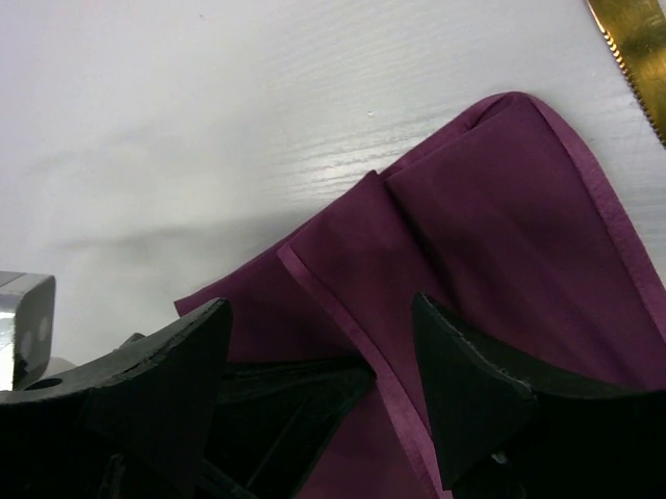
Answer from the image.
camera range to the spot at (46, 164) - 31.8 centimetres
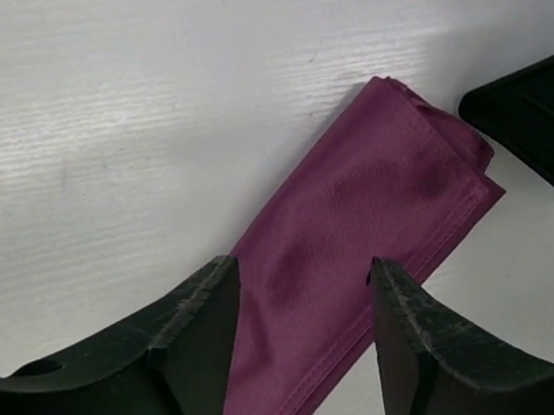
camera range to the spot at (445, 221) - 24.9 centimetres
